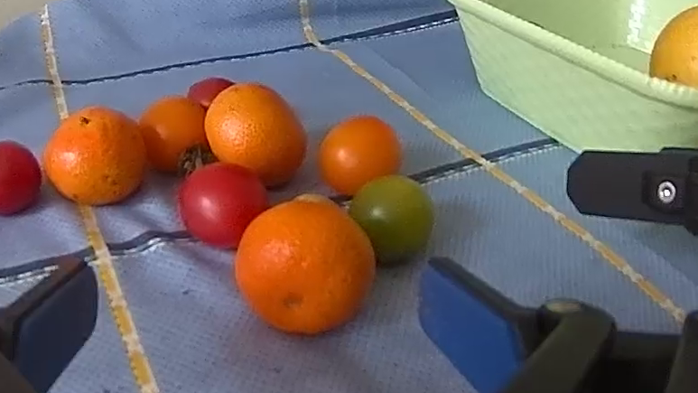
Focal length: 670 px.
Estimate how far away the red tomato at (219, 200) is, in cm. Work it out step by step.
Actual span ≈ 2.7 cm
Edge pixels: (193, 235), (245, 169)
Span in the image = √((245 - 193)² + (235 - 169)²) = 84 px
Depth = focal length · actual span / span in the image = 670 · 2.7 / 84 = 21.5 cm
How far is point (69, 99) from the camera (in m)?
0.333
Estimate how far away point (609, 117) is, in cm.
23.7
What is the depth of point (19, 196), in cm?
23.4
